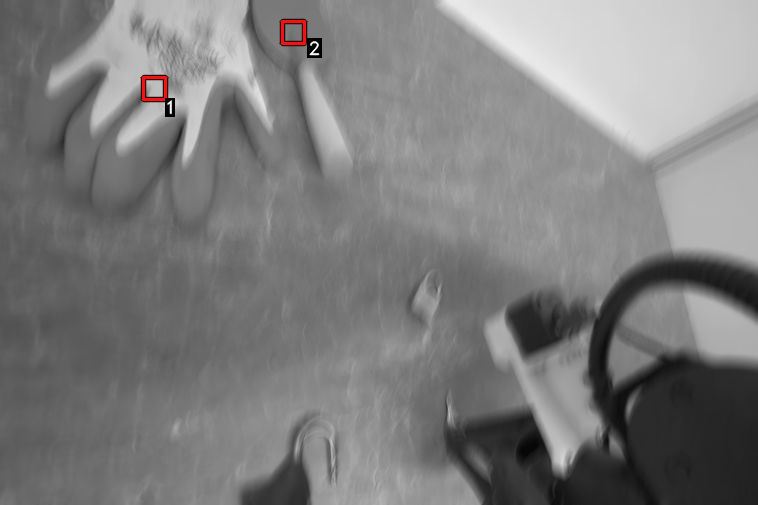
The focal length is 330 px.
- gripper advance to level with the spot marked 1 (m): 0.188
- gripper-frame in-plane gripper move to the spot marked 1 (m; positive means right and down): -0.153, -0.099
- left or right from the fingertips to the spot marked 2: left
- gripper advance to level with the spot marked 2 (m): 0.311
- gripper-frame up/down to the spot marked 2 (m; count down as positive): -0.147
